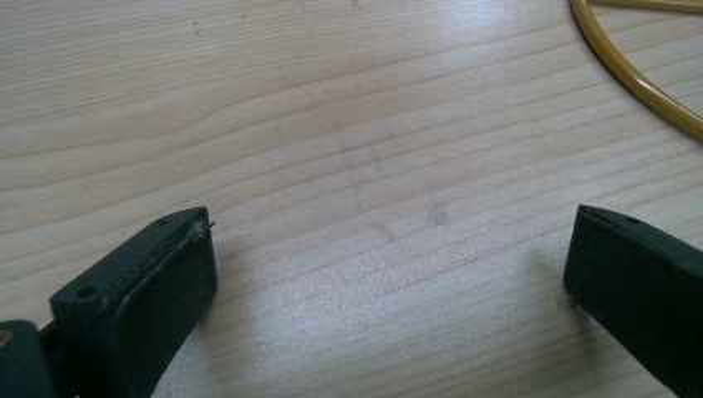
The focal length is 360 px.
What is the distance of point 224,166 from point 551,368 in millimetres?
115

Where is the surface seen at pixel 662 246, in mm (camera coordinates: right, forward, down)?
(58, 67, 9)

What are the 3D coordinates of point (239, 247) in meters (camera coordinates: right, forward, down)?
(-0.034, 0.110, 0.015)

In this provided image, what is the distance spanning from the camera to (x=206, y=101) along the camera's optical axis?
13.0 cm

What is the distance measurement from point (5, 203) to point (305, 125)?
0.322ft

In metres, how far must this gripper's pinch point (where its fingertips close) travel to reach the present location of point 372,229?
0.004

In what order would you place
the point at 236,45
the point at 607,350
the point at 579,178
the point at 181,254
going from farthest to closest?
the point at 236,45
the point at 579,178
the point at 607,350
the point at 181,254

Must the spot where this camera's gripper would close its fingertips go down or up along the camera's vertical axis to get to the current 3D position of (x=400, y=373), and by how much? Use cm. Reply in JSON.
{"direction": "down", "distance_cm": 4.0}

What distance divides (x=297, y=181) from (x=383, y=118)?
3.9 cm

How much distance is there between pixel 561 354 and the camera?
0.10 m

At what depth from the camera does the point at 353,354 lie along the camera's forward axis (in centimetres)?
9.9

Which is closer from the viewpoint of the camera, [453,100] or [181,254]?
[181,254]

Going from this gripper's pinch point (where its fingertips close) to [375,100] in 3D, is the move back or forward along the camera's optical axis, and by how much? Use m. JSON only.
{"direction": "forward", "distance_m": 0.018}

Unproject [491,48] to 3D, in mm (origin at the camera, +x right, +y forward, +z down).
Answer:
(56, 143, -60)

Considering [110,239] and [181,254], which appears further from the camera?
[110,239]

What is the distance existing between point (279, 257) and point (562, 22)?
14.9cm

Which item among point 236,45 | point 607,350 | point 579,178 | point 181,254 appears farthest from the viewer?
point 236,45

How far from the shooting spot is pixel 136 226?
0.366 ft

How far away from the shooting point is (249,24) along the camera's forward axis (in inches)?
5.75

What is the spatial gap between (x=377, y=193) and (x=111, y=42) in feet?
0.40

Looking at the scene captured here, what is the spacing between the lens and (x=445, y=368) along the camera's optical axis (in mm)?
97

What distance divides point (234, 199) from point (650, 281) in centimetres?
10.7

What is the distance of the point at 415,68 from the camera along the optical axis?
0.452ft

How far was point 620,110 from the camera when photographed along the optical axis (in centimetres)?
13.2

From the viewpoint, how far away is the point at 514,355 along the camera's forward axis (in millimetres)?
99

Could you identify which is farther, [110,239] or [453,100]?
[453,100]

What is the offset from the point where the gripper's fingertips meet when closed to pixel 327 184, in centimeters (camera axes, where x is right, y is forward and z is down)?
(-1.8, 0.5, -1.2)
